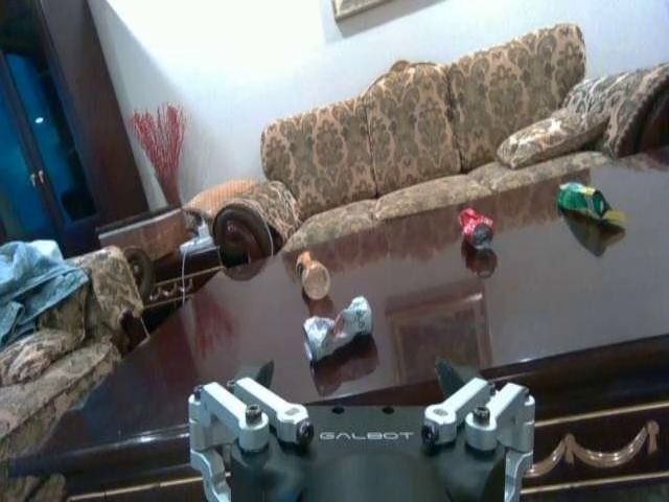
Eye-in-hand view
### Looking at this photo, is the spot at 646,156 or the spot at 192,97 farther from where the picture was taken?
spot at 192,97

### Looking at this photo, is the spot at 515,134 or the spot at 210,178 farther from where the picture was taken?
spot at 210,178

### Looking at this photo, is the spot at 220,298 or the spot at 570,168 farther from where the picture was taken?
spot at 570,168

